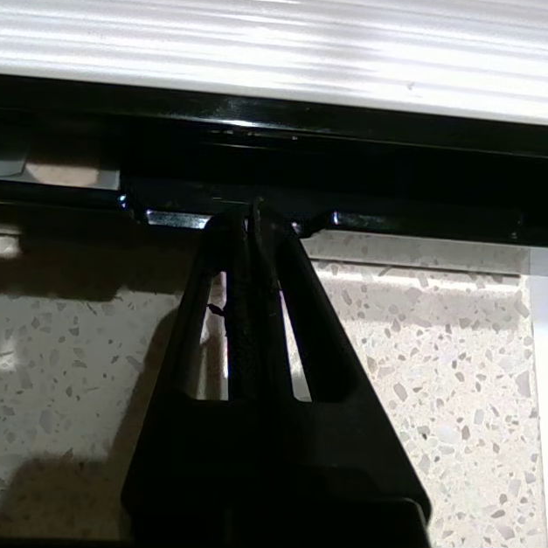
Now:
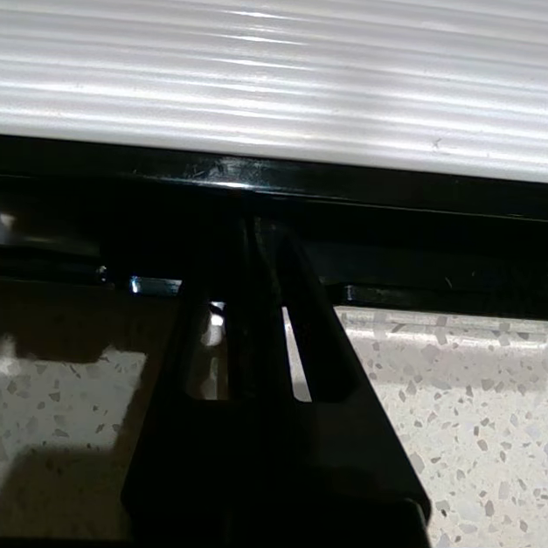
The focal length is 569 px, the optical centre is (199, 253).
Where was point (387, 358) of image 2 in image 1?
[374, 299]
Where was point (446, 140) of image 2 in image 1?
[419, 85]
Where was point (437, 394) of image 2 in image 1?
[419, 331]
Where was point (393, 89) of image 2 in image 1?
[374, 41]
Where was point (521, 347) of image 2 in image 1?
[495, 290]
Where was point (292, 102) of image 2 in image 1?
[286, 52]
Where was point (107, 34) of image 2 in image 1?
out of view
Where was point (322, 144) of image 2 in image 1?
[312, 87]
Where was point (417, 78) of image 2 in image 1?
[394, 32]
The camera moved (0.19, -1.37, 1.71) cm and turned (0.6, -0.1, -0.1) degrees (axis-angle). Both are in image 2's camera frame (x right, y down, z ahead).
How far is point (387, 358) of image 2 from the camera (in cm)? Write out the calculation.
In image 1: (374, 299)
Lens distortion: small
Corrected for the turn = (374, 299) rotated by (-0.6, 0.1, 0.1) degrees = (375, 305)
Shift in y = 305 - 358 = -53 px
Pixels from centre = 305 - 253 = 52 px
Depth = (focal length · move down - pixels from centre · move ahead) / shift = (569 · (-1.37) - 52 · 1.71) / (-53) = (-779.53 - 88.92) / (-53) = -868.45 / (-53) = 16.4 cm
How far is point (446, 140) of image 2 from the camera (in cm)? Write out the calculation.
In image 1: (419, 85)
Lens distortion: small
Corrected for the turn = (419, 85) rotated by (-0.6, 0.1, 0.1) degrees = (420, 92)
Shift in y = 92 - 140 = -48 px
Pixels from centre = 92 - 253 = -161 px
Depth = (focal length · move down - pixels from centre · move ahead) / shift = (569 · (-1.37) - (-161) · 1.71) / (-48) = (-779.53 - (-275.31)) / (-48) = -504.22 / (-48) = 10.5 cm
